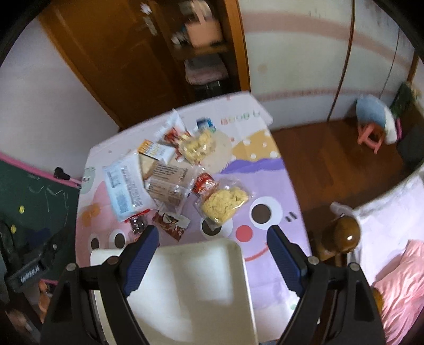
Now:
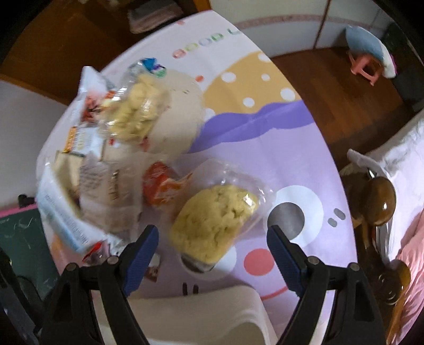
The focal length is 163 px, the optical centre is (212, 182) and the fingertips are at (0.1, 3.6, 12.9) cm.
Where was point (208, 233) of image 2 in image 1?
[222, 205]
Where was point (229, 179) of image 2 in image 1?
[236, 187]
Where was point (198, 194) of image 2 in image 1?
[221, 189]
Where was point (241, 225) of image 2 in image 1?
[238, 205]
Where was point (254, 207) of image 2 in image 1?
[245, 199]
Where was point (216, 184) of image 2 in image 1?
[229, 188]
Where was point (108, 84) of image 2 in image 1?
[184, 126]
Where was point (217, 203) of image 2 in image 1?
[229, 193]
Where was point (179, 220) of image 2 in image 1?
[210, 198]
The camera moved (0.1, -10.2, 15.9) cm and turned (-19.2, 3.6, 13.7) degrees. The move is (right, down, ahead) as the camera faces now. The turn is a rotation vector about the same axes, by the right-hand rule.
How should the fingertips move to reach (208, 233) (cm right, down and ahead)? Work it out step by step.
Same point in image 1: (222, 205)
Lens distortion: small
With the camera's turn undone = (222, 205) rotated by (19.2, -3.6, -13.7) degrees = (210, 149)
Parallax in y = 149 − 233 = -84 px
Pixels from centre = 149 − 182 = -33 px
Depth = (focal length × move down − pixels from centre × move ahead) ÷ parallax = (163 × (-10.2) − (-33) × 15.9) ÷ (-84) = (-1662.6 − (-524.7)) ÷ (-84) = -1137.9 ÷ (-84) = 13.5 cm
Right of the camera = (x − centre x) × depth ÷ focal length = (208 − 212) × 13.5 ÷ 163 = -0.3 cm
Down from the camera = (y − centre y) × depth ÷ focal length = (233 − 182) × 13.5 ÷ 163 = 4.2 cm
From the fingertips = (right, down, depth) − fingertips = (-0.3, 4.2, 13.5) − (0.1, 3.6, 12.9) = (-0.4, 0.6, 0.6) cm
Would closing now pinch that exact spot? yes
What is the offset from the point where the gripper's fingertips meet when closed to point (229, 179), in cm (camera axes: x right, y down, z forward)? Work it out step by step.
Same point in image 1: (236, 187)
Lens distortion: small
With the camera's turn undone = (236, 187) rotated by (19.2, -3.6, -13.7) degrees = (220, 126)
Parallax in y = 126 − 179 = -53 px
Pixels from centre = 126 − 182 = -56 px
Depth = (focal length × move down − pixels from centre × move ahead) ÷ parallax = (163 × (-10.2) − (-56) × 15.9) ÷ (-53) = (-1662.6 − (-890.4)) ÷ (-53) = -772.2 ÷ (-53) = 14.6 cm
Right of the camera = (x − centre x) × depth ÷ focal length = (229 − 212) × 14.6 ÷ 163 = 1.5 cm
Down from the camera = (y − centre y) × depth ÷ focal length = (179 − 182) × 14.6 ÷ 163 = -0.3 cm
From the fingertips = (right, down, depth) − fingertips = (1.5, -0.3, 14.6) − (0.1, 3.6, 12.9) = (1.4, -3.9, 1.7) cm
Would closing now pinch that exact spot? no
